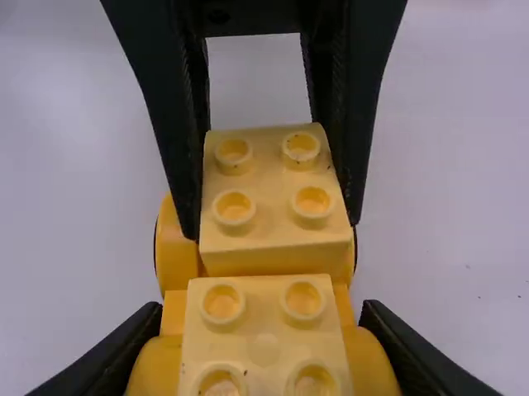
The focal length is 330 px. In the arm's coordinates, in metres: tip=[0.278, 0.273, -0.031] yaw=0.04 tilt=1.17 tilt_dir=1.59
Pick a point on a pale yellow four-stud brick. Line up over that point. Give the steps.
Pale yellow four-stud brick: at (274, 182)
Where the gripper would land: (267, 320)
Offset right in the image ≈ 0.000 m
Offset up in the image ≈ 0.016 m
Image right, in the arm's axes = (cos(yaw), sin(yaw)) = (cos(0.04), sin(0.04)) = (0.999, 0.040)
Image up, in the arm's axes = (-sin(yaw), cos(yaw)) = (-0.040, 0.999)
Move = offset right × image right + offset up × image up = 0.000 × (0.999, 0.040) + 0.016 × (-0.040, 0.999) = (-0.001, 0.016) m
Goal = tip + move = (0.278, 0.273) + (-0.001, 0.016) = (0.277, 0.289) m
Distance to move = √((-0.001)² + 0.016²) = 0.016 m
Lined up before moving (within 0.02 m)? 0.016 < 0.02, so yes
